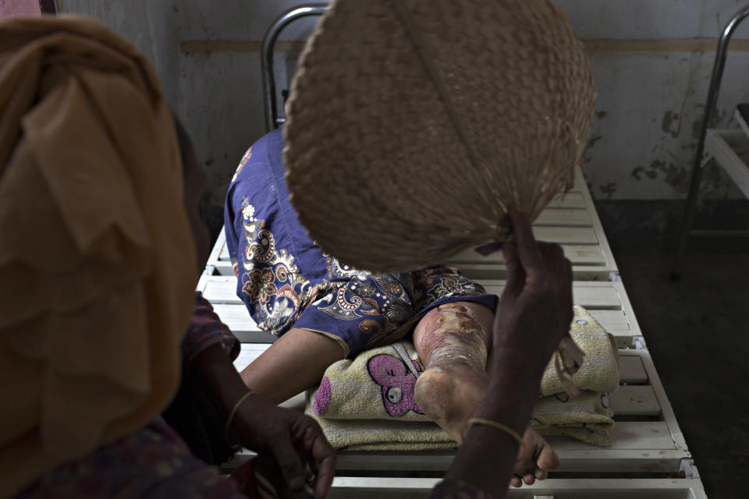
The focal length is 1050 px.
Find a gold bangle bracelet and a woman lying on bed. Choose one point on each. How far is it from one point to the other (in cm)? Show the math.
Gold bangle bracelet: pixel (498, 427), depth ≈ 111.1 cm
Woman lying on bed: pixel (356, 310), depth ≈ 170.1 cm
Difference across the image ≈ 18.3 cm
Depth difference = 170.1 − 111.1 = 59.0 cm
Distance = √(difference across the image² + depth difference²) = √(18.3² + 59.0²) = 61.8 cm
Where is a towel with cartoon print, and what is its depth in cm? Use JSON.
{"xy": [402, 424], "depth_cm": 160.6}
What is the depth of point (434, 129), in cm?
118.2
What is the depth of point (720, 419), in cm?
212.2
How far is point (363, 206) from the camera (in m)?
1.164
